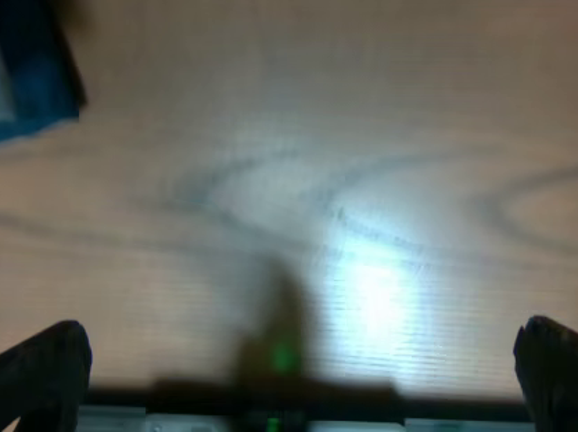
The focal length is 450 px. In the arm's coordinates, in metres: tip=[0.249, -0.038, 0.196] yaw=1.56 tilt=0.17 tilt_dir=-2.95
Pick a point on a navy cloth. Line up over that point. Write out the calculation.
Navy cloth: at (46, 87)
Going straight down, the gripper lands at: (314, 143)
Gap right in the picture ~ -0.159 m
Gap up in the picture ~ 0.037 m
Picture right, in the arm's axes = (cos(yaw), sin(yaw)) = (cos(1.56), sin(1.56)) = (0.011, 1.000)
Picture up, in the arm's axes = (-sin(yaw), cos(yaw)) = (-1.000, 0.011)
Move = gap right * picture right + gap up * picture up = -0.159 * (0.011, 1.000) + 0.037 * (-1.000, 0.011) = (-0.039, -0.159) m
Goal = tip + move = (0.249, -0.038) + (-0.039, -0.159) = (0.210, -0.197) m
Length of the move = sqrt((-0.039)**2 + (-0.159)**2) = 0.164 m
Lined up before the move (within 0.02 m)? 0.164 >= 0.02, so no
